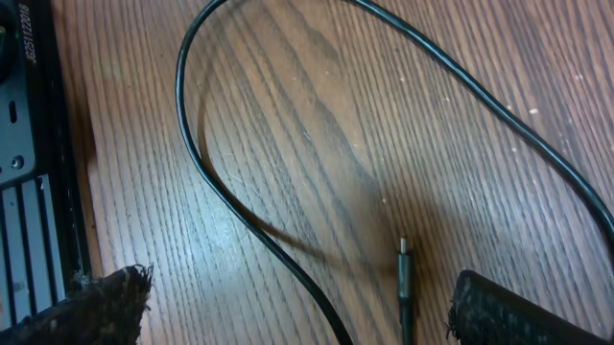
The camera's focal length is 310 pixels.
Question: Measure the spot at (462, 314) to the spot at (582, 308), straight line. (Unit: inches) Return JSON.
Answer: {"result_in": 4}

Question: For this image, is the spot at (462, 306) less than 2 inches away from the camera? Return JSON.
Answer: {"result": false}

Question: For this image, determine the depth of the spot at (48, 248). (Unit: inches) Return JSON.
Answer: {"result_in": 8}

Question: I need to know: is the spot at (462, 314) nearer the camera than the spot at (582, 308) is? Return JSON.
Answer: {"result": true}

